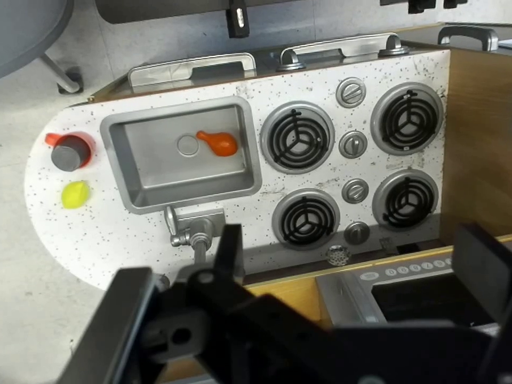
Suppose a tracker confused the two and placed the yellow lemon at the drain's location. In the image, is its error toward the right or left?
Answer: Right.
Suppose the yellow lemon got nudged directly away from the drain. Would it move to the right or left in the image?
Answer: Left.
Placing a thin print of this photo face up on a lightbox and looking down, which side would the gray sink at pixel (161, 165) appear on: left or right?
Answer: Left.
